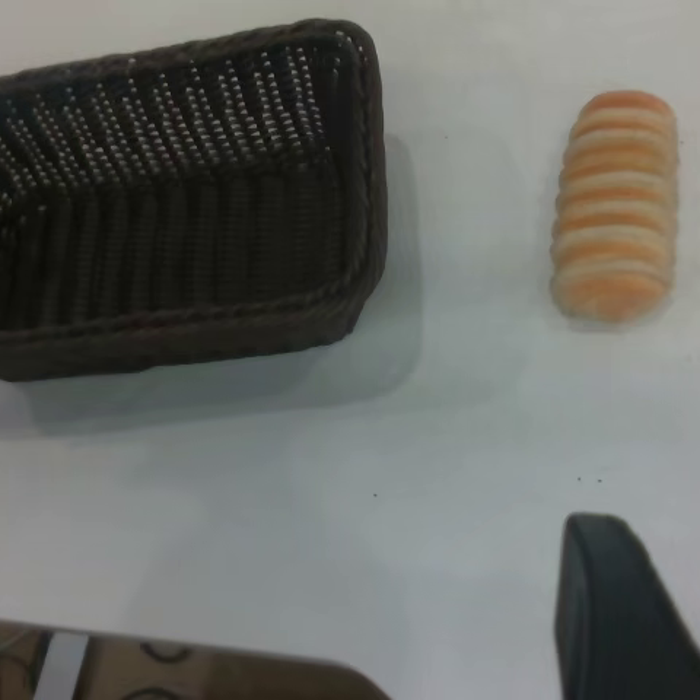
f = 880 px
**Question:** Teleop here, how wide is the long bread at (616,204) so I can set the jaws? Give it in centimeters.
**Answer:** 6.3 cm

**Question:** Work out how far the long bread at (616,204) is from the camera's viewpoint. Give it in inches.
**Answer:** 18.7 in

